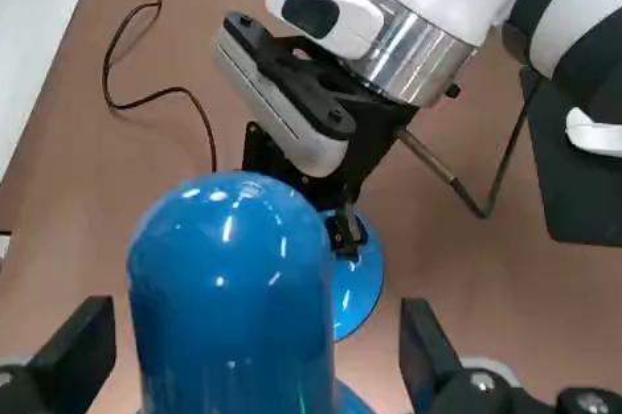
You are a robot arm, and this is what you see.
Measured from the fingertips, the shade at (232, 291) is 4 cm away.
